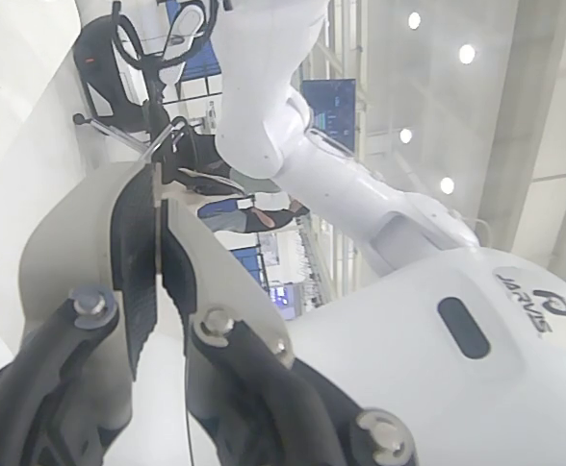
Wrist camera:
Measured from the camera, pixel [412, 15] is 5.441 metres away.
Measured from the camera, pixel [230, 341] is 0.088 metres away.
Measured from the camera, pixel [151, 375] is 0.452 metres away.
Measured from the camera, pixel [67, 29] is 0.627 metres away.
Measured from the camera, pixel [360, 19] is 5.485 metres away.
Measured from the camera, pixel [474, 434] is 0.410 metres away.
